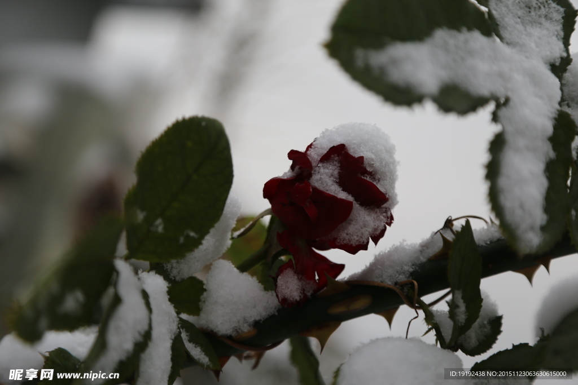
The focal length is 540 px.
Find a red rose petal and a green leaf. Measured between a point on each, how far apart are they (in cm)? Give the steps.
Red rose petal: pixel (306, 265), depth ≈ 17.2 cm
Green leaf: pixel (178, 190), depth ≈ 14.6 cm
Offset in the image plane ≈ 4.3 cm
Depth offset = 17.2 − 14.6 = 2.6 cm
Total distance = √(offset in the image plane² + depth offset²) = √(4.3² + 2.6²) = 5.0 cm
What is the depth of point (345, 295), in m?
0.173
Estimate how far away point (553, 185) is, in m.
0.138
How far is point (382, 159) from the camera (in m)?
0.175
